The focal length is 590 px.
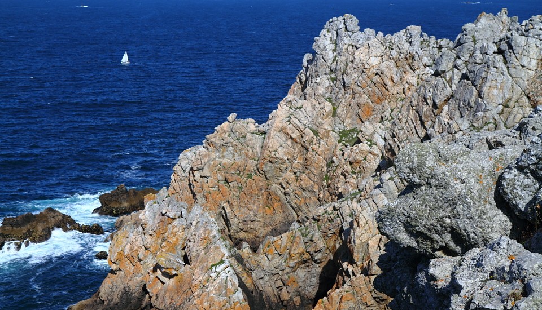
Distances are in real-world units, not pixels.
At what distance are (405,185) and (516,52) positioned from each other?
15.8 m

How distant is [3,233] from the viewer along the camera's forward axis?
72.7 metres

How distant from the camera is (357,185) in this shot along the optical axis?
50.8 metres

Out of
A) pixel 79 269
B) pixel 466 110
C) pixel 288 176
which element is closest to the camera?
pixel 466 110

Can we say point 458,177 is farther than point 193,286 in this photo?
No

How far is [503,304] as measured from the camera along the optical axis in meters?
19.6

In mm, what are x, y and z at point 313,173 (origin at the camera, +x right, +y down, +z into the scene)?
(3925, 1765, 55125)

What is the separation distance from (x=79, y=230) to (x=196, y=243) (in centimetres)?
3168

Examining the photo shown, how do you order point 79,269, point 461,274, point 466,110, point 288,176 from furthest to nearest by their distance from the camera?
point 79,269 > point 288,176 > point 466,110 > point 461,274

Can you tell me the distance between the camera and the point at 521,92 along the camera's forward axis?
45875 mm

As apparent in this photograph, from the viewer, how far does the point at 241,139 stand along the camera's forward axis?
57125 millimetres

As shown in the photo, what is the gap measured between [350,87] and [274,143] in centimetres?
997

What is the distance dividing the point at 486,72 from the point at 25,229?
5717 centimetres

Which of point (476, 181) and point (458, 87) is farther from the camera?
point (458, 87)

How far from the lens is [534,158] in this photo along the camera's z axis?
2408cm

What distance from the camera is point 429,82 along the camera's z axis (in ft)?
168

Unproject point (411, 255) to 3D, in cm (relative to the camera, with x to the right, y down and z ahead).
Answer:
(699, 502, 2942)

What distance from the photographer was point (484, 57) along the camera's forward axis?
4778 centimetres

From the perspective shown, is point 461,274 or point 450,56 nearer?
point 461,274

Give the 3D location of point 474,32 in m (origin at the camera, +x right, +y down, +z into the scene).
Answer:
(17.81, -10.74, 51.69)

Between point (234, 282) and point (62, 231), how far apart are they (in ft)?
120

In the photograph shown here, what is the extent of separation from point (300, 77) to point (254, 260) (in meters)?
25.1

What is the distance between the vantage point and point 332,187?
53.6 meters
